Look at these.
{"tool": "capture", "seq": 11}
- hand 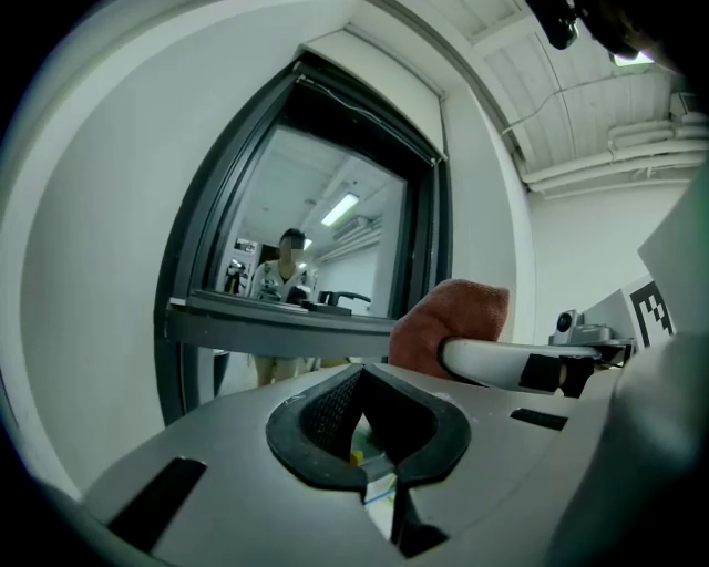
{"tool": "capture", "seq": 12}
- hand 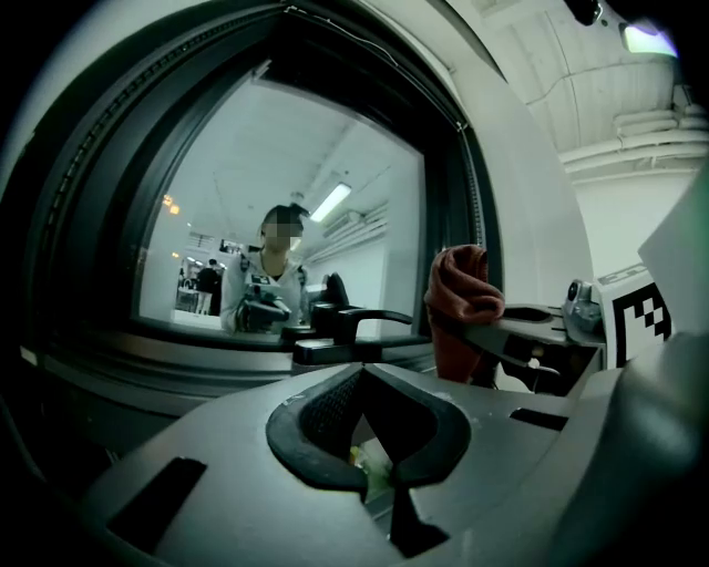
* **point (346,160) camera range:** 70 inches
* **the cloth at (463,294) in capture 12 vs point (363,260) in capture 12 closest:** the cloth at (463,294) in capture 12
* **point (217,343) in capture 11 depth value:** 10 inches
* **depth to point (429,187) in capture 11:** 25 inches
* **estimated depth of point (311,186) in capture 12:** 83 inches
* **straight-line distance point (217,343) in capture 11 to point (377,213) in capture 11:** 123 inches
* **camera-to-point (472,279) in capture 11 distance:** 19 inches
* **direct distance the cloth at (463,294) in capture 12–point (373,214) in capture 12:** 116 inches
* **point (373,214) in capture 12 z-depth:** 111 inches
